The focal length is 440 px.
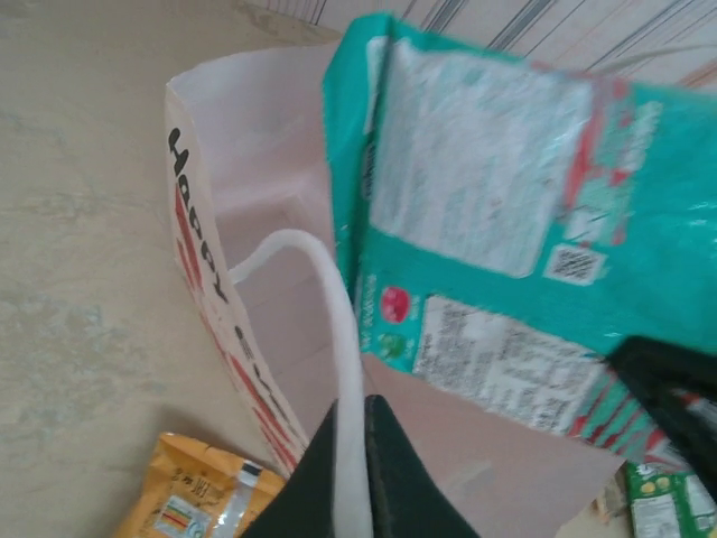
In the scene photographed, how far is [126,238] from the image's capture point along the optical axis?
1.231ft

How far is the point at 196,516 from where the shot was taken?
0.321 meters

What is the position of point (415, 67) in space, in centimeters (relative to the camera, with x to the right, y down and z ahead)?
(1.7, -5.5, 12.2)

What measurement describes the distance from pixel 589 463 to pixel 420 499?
175mm

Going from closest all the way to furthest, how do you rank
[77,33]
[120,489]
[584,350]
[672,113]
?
[672,113] < [584,350] < [120,489] < [77,33]

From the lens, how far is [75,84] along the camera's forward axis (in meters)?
0.388

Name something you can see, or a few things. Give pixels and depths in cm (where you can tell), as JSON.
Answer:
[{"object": "yellow-orange foil packet", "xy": [185, 499], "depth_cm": 32.1}, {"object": "shiny teal foil packet", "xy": [504, 191], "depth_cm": 12.0}, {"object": "paper bag", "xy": [191, 224]}]

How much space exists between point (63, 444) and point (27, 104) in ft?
0.928

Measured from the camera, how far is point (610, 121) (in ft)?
0.353

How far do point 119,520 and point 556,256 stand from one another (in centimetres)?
37.1

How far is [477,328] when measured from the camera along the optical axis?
0.487 ft

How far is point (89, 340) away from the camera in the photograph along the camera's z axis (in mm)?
349

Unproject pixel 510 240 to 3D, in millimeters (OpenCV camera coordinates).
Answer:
(45, -7, 126)

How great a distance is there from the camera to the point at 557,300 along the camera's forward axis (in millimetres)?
130

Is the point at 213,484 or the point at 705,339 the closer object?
the point at 705,339

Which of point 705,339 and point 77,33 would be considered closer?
point 705,339

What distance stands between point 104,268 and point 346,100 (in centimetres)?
31.4

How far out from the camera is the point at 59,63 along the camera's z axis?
38.7cm
